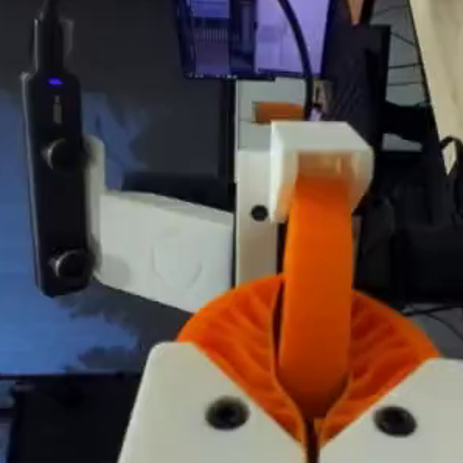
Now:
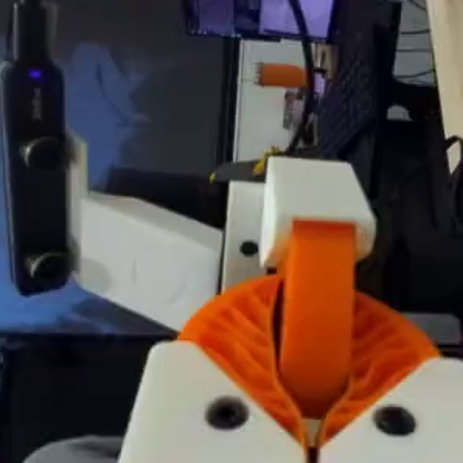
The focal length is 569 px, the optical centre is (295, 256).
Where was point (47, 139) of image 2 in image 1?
[67, 139]
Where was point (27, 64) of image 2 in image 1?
[47, 74]
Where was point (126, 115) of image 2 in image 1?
[128, 158]
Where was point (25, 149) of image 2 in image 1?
[47, 151]
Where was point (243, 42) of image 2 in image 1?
[238, 84]
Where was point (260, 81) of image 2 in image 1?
[256, 119]
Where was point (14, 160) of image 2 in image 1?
[38, 162]
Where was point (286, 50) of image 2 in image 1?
[281, 87]
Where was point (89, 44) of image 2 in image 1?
[90, 92]
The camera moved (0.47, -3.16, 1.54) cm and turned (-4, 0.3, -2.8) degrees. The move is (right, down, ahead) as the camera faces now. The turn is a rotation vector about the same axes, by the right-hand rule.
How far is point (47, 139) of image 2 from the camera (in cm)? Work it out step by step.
Same point in image 1: (67, 139)
Lens distortion: small
Without the rotation = (67, 139) rotated by (4, -0.3, 2.8) degrees = (67, 85)
Disparity in y = 85 − 139 = -54 px
Pixels from centre = 85 − 256 = -171 px
Depth = (focal length × move down − pixels from centre × move ahead) / disparity = (569 × (-3.16) − (-171) × 1.54) / (-54) = (-1798.04 − (-263.34)) / (-54) = -1534.7 / (-54) = 28.4 cm
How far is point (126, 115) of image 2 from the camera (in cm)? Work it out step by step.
Same point in image 1: (128, 158)
Lens distortion: small
Without the rotation = (128, 158) rotated by (4, -0.3, 2.8) degrees = (128, 108)
Disparity in y = 108 − 115 = -7 px, too small to triangulate
Depth ≈ 222.6 cm
